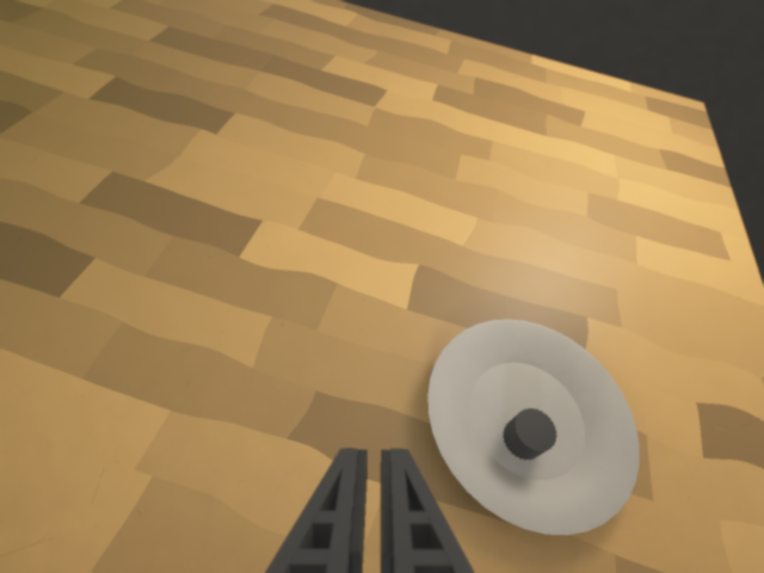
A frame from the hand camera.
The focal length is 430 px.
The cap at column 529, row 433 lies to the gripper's right.
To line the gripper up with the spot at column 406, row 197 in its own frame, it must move 2.3 inches up.
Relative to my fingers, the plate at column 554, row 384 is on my right.
